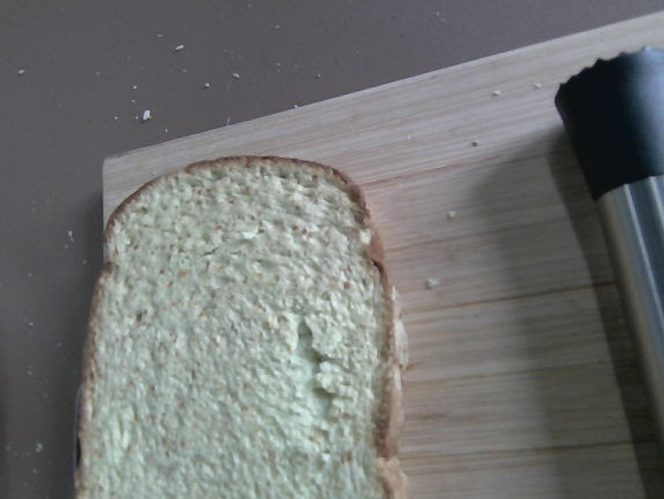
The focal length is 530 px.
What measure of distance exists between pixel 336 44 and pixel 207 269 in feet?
0.385

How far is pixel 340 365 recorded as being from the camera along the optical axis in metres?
0.150

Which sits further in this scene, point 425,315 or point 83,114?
point 83,114

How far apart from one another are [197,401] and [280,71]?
0.143 metres

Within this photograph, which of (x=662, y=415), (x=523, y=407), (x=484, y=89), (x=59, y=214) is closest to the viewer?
(x=662, y=415)

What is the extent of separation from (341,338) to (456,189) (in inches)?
2.37

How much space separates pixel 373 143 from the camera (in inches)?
7.12

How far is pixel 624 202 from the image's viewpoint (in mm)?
133

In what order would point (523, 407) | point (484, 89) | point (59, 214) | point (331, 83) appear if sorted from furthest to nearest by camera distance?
point (59, 214), point (331, 83), point (484, 89), point (523, 407)

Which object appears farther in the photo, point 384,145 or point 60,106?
point 60,106

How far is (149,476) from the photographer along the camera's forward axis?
15.9 cm

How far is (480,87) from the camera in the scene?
6.86 inches

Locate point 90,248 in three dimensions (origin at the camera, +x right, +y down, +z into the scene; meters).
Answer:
(-0.110, 0.000, 0.240)

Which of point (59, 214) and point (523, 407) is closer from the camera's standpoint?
point (523, 407)

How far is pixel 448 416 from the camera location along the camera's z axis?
0.154 meters

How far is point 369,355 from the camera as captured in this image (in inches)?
5.81

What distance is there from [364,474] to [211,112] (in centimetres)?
16.5

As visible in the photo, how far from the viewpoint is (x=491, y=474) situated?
0.483 feet

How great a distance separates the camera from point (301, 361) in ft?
0.504

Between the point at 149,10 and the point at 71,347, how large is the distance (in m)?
0.166

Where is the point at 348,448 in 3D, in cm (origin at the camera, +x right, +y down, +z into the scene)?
(0.5, 5.4, 14.4)

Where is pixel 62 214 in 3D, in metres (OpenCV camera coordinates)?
(-0.127, -0.017, 0.249)

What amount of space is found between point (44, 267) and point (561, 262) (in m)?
0.219
